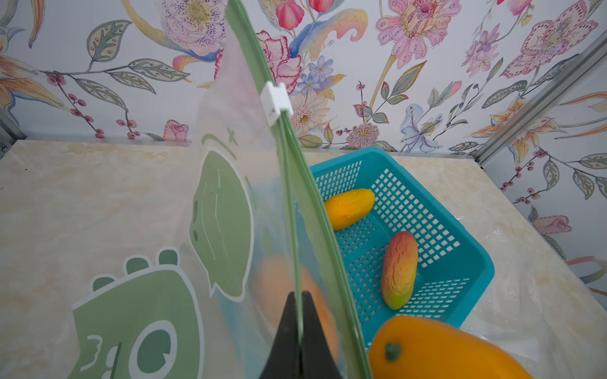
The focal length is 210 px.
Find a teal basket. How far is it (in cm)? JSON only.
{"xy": [456, 271], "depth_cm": 33.0}
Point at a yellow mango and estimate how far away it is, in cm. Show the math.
Pixel: (348, 206)
Edges: (346, 192), (356, 221)
Span in the image = sqrt((356 - 346)^2 + (221 - 192)^2) = 31 px
Actual span: about 5.2 cm
Depth = focal length * actual span / span in the image = 210 * 5.2 / 31 = 35.2 cm
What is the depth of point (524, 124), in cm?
61.8
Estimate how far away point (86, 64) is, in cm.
33.7
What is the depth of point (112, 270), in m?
0.287
